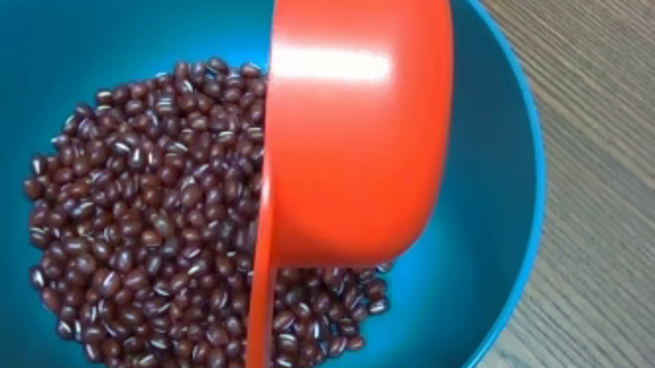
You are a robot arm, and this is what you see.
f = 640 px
Prompt: Do you think the surface at (563, 203) or the surface at (465, 146) is closer to the camera?
Response: surface at (465, 146)

Prompt: How far is the surface at (608, 365) from where the picture was taken (m)?
Response: 0.254

Prompt: Tell me by how much the surface at (152, 83) is farther from the camera than the surface at (205, 272). I need it in m.
Response: 0.038

Prompt: I'd like the distance from the camera to the surface at (394, 158). I need it in m.
Response: 0.101

Prompt: distance the surface at (205, 272) and the surface at (608, 365)
I need it in m.
Response: 0.164

